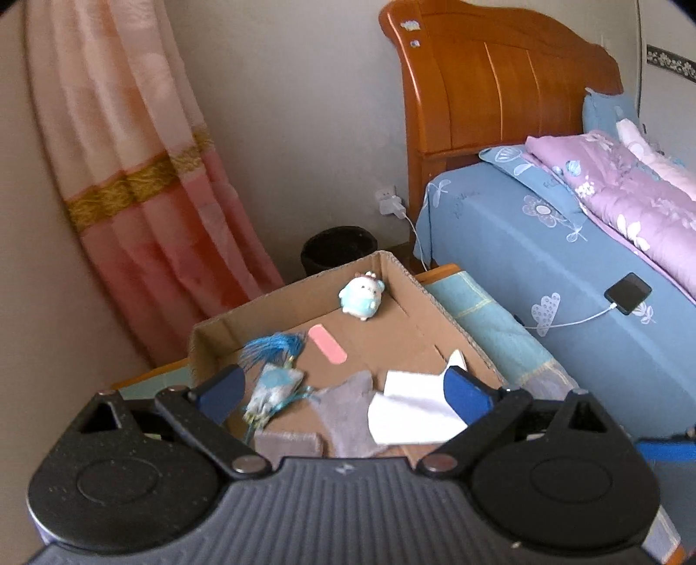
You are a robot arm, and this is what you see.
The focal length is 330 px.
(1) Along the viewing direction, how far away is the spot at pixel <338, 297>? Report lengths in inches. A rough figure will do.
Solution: About 16 in.
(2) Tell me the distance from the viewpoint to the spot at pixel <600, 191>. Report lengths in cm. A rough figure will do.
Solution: 66 cm.
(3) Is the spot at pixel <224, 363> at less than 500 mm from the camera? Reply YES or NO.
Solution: YES.
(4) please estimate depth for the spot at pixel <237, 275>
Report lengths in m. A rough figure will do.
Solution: Around 0.68 m.
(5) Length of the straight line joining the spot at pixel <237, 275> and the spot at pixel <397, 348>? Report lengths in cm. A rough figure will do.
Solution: About 44 cm.
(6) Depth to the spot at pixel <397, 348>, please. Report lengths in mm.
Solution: That's 360 mm.
